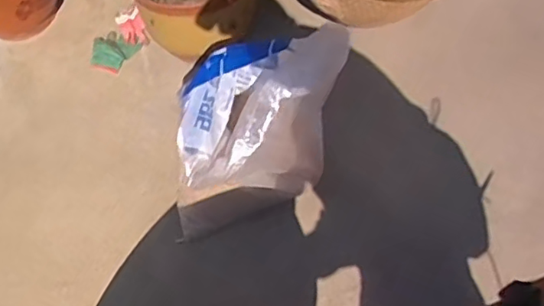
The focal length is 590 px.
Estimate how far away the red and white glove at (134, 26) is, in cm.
170.2
